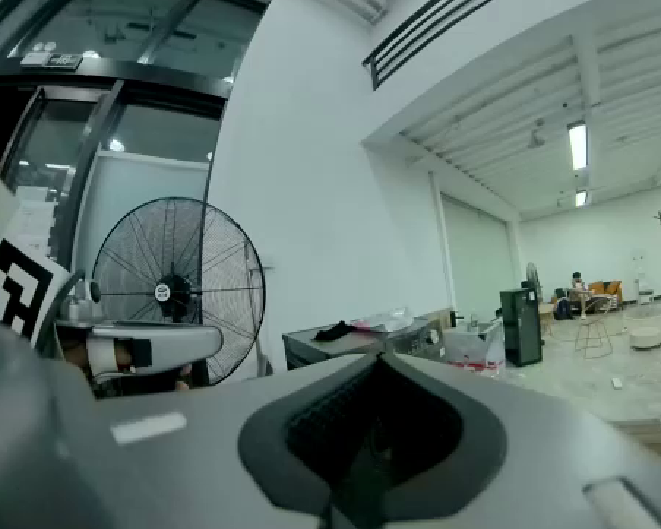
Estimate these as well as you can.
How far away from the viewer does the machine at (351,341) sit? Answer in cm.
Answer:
80.7 centimeters
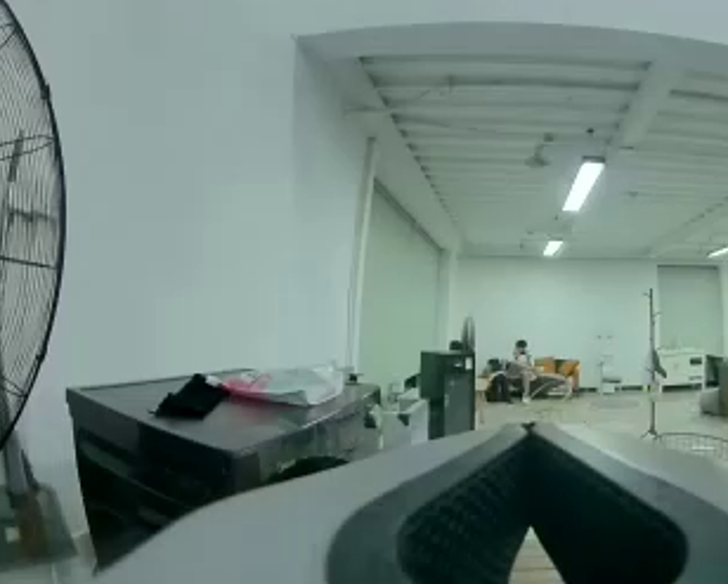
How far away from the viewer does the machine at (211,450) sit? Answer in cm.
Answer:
54.4 centimeters
